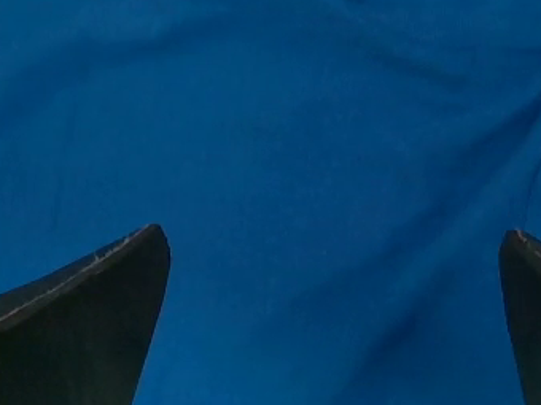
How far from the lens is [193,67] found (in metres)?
0.375

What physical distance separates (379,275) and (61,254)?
0.645 ft

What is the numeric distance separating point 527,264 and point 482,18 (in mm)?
235

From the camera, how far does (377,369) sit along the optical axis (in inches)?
12.87

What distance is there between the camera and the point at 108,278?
121 millimetres

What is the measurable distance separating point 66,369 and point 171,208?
0.890 feet

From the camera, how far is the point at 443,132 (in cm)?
32.3

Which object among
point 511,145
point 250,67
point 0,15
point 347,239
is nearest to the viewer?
point 511,145

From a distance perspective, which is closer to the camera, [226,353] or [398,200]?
[398,200]

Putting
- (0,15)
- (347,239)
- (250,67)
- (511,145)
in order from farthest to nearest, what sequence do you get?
(0,15) > (250,67) > (347,239) > (511,145)

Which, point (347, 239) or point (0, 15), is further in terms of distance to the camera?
point (0, 15)

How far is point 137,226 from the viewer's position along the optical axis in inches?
15.05

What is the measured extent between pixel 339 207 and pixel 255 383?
0.107m

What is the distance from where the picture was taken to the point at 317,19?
1.148 ft

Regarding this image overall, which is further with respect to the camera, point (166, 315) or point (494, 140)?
point (166, 315)

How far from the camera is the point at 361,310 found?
330 mm

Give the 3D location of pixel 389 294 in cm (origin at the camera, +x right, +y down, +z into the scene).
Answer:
(6.3, 4.9, 32.6)

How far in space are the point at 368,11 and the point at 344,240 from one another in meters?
0.128

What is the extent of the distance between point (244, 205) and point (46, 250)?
0.131 meters

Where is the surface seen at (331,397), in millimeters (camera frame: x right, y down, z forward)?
(33, 104, 334)

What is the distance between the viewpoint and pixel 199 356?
0.363 metres

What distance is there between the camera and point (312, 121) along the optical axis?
0.348 metres

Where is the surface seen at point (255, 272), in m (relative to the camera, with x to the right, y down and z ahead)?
(-0.007, 0.039, 0.355)
